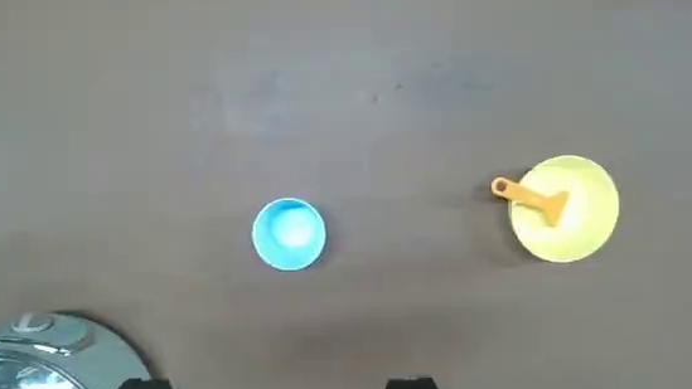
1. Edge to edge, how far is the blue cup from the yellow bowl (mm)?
207 mm
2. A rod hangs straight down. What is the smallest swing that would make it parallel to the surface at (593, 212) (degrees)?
20 deg
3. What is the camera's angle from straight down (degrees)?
4 deg
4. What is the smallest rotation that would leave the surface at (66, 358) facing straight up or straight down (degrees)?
78 deg
